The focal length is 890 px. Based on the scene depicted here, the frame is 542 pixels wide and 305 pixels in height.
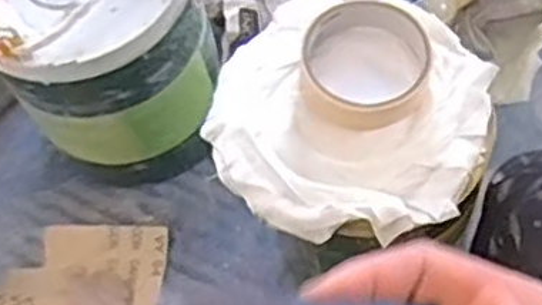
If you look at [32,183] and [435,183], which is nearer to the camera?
[435,183]

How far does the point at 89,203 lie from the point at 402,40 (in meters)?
0.344

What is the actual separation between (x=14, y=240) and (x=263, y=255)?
0.700 ft

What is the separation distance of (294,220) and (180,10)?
0.176 meters

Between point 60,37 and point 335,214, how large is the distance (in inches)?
8.86

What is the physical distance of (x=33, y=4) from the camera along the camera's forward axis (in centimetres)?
62.8

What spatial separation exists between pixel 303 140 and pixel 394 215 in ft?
0.265

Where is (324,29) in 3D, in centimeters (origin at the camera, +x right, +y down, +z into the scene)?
(3.6, -8.2, 59.0)

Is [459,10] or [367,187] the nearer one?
[367,187]

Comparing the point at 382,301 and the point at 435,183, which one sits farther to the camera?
the point at 435,183

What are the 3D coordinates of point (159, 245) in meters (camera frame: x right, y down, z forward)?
(-0.094, 0.079, 0.767)

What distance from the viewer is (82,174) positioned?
0.808 m

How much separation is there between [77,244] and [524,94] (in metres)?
0.405

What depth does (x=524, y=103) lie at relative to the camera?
0.778m

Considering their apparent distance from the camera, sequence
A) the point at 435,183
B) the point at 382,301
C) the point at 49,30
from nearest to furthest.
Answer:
1. the point at 382,301
2. the point at 435,183
3. the point at 49,30

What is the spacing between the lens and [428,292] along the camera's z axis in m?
0.316

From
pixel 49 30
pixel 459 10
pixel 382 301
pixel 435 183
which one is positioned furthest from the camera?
pixel 459 10

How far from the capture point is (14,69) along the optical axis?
0.608 m

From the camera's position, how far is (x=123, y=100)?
25.90 inches

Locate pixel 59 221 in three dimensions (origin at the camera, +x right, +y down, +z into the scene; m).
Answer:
(-0.183, 0.060, 0.800)

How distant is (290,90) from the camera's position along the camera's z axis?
0.583m

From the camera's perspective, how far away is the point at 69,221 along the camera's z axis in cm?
79.8

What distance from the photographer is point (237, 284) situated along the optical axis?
758mm
